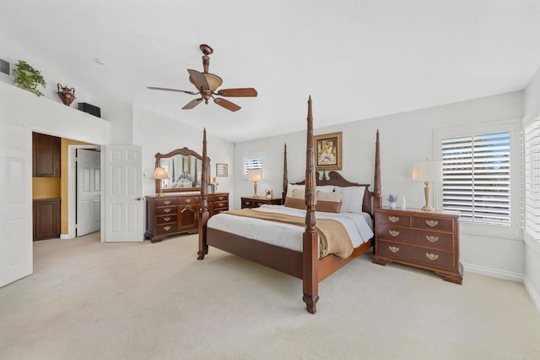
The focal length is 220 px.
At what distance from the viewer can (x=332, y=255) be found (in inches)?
106

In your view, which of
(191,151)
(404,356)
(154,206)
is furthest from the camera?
(191,151)

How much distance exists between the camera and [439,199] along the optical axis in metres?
3.47

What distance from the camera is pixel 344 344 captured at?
181cm

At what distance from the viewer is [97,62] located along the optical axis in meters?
3.40

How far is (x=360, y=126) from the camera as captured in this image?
4.34 metres

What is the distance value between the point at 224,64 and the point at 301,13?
133 centimetres

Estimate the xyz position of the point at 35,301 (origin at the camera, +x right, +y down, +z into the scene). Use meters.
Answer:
(-2.57, 1.33, 2.43)

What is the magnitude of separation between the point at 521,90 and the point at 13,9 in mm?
6265

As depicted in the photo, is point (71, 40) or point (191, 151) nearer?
point (71, 40)

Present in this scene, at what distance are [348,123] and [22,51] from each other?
5440mm

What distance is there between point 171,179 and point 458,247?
550 cm

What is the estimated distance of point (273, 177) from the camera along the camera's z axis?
19.1ft

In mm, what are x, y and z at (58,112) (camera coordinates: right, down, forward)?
(-3440, -1092, 3609)

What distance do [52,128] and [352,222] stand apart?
4.88m

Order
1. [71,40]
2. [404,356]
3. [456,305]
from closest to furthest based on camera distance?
[404,356] < [456,305] < [71,40]

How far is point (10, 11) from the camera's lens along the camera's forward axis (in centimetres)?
257

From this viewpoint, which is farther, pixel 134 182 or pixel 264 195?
pixel 264 195

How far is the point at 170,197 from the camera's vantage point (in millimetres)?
4855

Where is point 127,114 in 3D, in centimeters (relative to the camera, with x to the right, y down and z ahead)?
(-301, -138, 469)

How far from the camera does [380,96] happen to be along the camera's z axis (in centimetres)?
340

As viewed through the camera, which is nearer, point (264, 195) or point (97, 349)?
point (97, 349)

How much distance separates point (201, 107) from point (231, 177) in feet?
8.71
